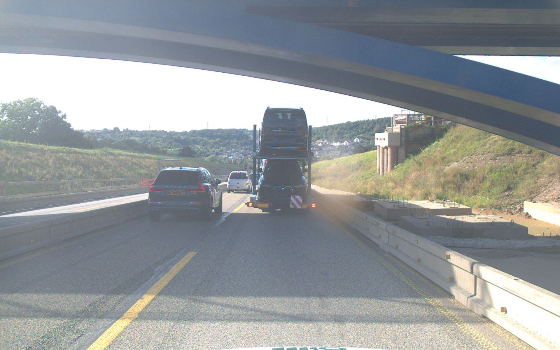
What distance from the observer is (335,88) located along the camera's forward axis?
1997cm

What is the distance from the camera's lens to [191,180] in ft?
44.6

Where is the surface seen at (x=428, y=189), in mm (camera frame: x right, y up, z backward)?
(8258, -929, -27098)

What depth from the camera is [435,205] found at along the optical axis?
22350mm

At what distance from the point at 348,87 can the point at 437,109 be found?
3.80m

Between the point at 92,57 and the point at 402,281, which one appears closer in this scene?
the point at 402,281

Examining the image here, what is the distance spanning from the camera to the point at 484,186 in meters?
27.5

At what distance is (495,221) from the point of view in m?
17.7

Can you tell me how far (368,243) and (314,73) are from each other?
33.8 ft

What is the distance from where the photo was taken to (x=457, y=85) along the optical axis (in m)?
14.3

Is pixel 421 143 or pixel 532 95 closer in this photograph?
pixel 532 95

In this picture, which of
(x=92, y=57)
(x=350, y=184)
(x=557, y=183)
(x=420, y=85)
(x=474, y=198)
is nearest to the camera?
(x=420, y=85)

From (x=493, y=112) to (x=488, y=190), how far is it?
8.86 meters

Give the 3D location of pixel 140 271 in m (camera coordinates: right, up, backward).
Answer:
(-2.19, -1.43, -7.15)

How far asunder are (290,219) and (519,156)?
65.4 feet

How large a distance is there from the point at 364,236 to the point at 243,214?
6.79 meters

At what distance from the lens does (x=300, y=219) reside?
15.4 metres

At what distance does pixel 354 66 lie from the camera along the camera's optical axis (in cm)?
1488

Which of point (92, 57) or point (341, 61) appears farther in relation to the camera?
point (92, 57)

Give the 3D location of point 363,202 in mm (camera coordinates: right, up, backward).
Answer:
(4162, -1523, -24835)

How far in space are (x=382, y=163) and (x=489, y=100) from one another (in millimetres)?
33581

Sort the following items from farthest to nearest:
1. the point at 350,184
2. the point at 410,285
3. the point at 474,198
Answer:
the point at 350,184 → the point at 474,198 → the point at 410,285

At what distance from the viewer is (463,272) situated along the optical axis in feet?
19.6
